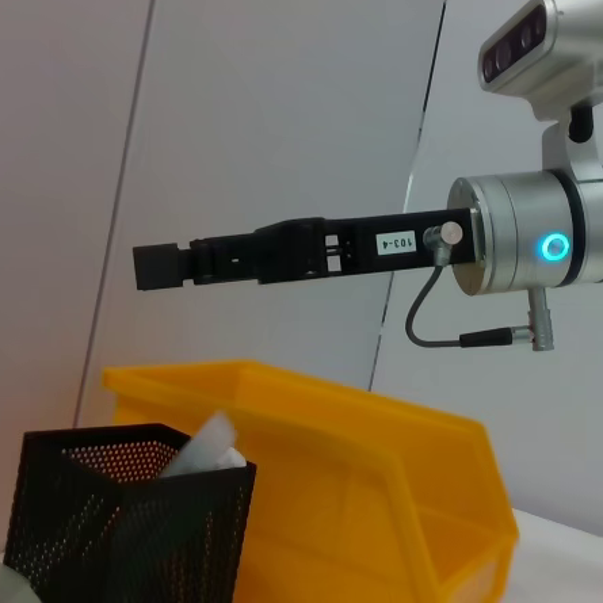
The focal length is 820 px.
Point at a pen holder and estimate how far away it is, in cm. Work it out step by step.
Location: (129, 529)
Edge pixels: (11, 513), (248, 513)
Span in pixels = 248 - 11 = 237 px
True span ≈ 9.8 cm
Distance from the camera = focal length * true span / span in pixels = 820 * 9.8 / 237 = 33.9 cm
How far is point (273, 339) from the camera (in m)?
0.698
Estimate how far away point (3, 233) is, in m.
0.446
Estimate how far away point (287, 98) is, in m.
0.650
